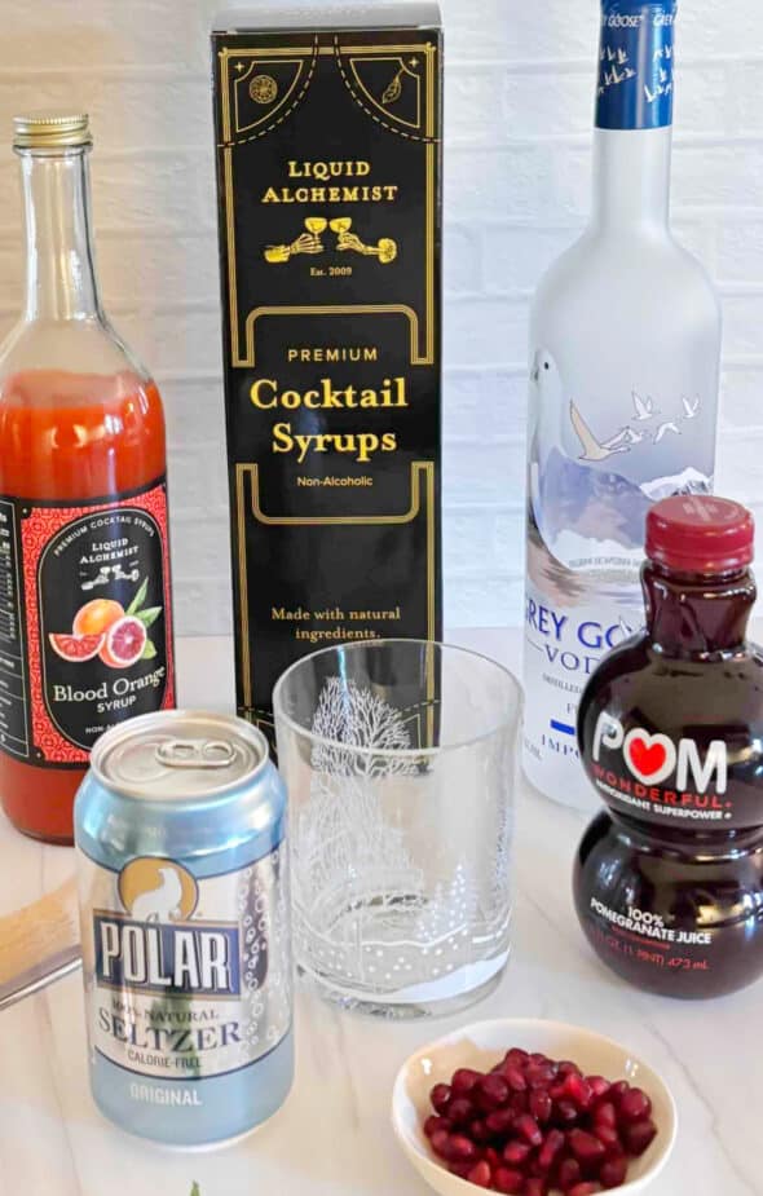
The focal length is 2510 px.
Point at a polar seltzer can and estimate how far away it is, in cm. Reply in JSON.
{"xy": [184, 929], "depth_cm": 74.3}
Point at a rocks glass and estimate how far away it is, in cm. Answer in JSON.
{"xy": [401, 821], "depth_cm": 85.9}
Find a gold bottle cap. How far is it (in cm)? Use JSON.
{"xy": [51, 131], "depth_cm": 86.5}
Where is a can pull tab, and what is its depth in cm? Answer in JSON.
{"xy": [195, 754], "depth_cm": 75.8}
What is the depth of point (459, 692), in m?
0.90
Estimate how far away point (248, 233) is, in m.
0.92
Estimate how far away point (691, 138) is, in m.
1.06
